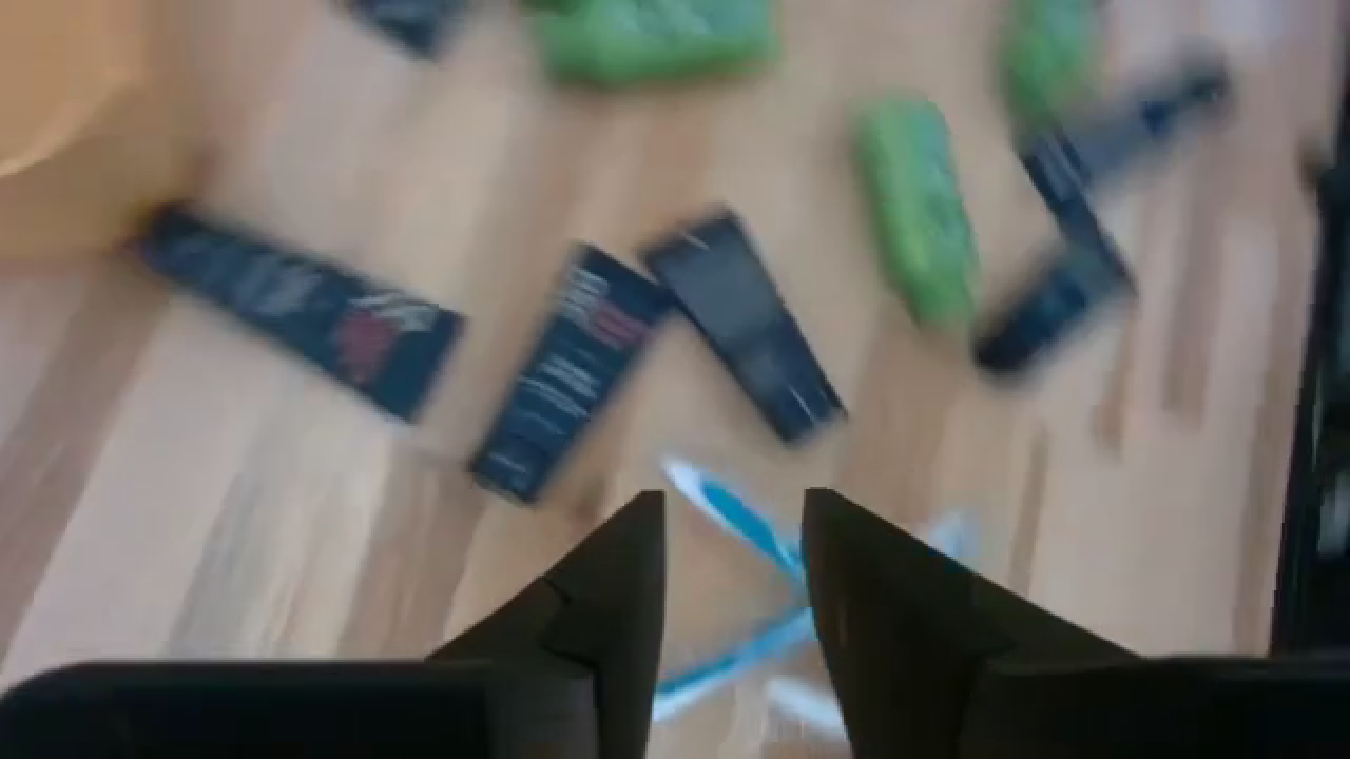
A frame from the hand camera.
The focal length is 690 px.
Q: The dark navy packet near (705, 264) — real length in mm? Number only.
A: 102
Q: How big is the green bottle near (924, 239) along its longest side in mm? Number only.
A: 107
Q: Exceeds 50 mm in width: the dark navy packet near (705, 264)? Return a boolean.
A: false
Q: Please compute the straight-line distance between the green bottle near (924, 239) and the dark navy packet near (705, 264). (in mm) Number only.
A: 99
